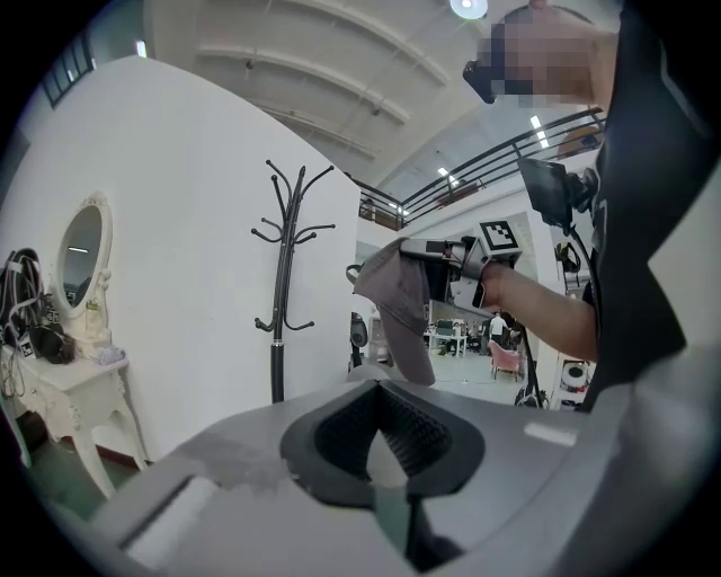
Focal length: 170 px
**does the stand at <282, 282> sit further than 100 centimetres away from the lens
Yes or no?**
No.

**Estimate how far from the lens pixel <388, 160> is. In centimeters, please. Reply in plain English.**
The depth is 414 centimetres.

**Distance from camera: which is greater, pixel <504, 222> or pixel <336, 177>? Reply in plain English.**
My answer is pixel <336, 177>.

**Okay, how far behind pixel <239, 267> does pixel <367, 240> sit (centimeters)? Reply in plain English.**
226 centimetres more distance.

